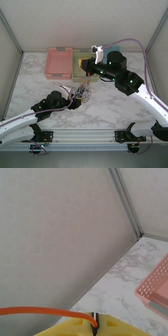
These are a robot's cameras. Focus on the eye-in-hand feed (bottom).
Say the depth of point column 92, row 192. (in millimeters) 754 millimeters
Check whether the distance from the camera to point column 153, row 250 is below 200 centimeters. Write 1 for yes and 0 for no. 1
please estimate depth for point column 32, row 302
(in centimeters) 73 centimeters
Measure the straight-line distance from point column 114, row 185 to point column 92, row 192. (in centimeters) 12 centimeters
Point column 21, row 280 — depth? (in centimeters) 68 centimeters
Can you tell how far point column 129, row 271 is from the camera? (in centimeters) 75 centimeters
